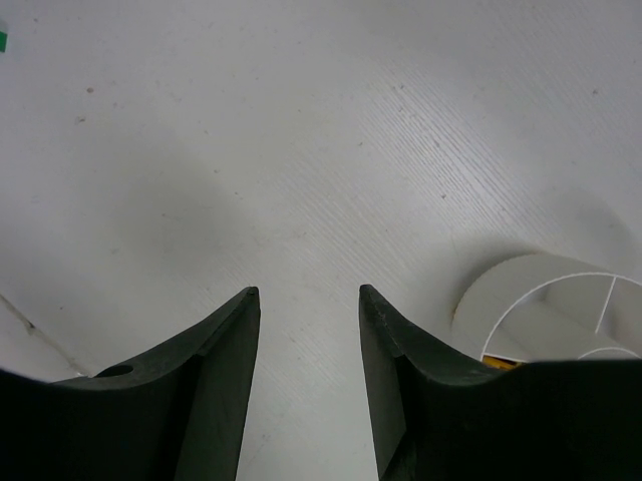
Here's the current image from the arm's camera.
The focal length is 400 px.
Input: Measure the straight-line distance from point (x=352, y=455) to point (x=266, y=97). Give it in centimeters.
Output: Looks like 35.4 centimeters.
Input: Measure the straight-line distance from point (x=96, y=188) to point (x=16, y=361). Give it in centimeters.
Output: Looks like 19.4 centimeters.
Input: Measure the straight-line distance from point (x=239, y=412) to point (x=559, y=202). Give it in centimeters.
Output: Looks like 34.1 centimeters.
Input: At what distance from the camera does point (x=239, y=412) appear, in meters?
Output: About 0.116 meters from the camera.
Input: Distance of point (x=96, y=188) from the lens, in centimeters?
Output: Estimated at 35.8 centimeters.
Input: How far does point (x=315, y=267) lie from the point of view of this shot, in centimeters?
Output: Roughly 36.5 centimeters from the viewpoint.
